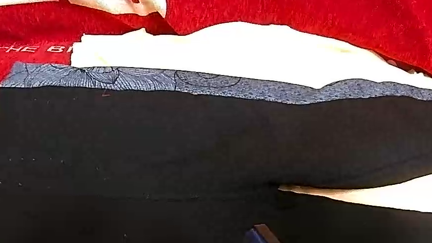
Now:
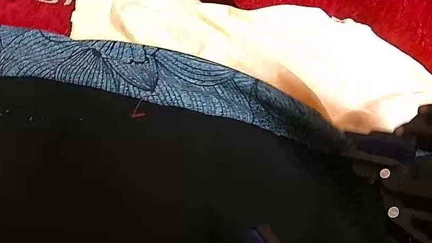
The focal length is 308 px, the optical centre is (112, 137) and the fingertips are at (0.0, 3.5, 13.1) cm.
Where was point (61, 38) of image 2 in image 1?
[63, 66]
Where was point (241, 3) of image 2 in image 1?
[180, 31]
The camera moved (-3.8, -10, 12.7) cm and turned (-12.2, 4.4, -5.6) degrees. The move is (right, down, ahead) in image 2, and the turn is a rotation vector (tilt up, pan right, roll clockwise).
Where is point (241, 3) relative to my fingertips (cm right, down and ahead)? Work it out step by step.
Match in image 1: (180, 31)
Lens distortion: too large to triangulate
Estimated depth ≈ 26.2 cm
Right of the camera ≈ 12.6 cm
Down from the camera ≈ -13.1 cm
Offset = (right, down, depth) - fingertips = (12.6, -13.1, 26.2) - (0.0, 3.5, 13.1) = (12.6, -16.6, 13.1) cm
Between the fingers? no
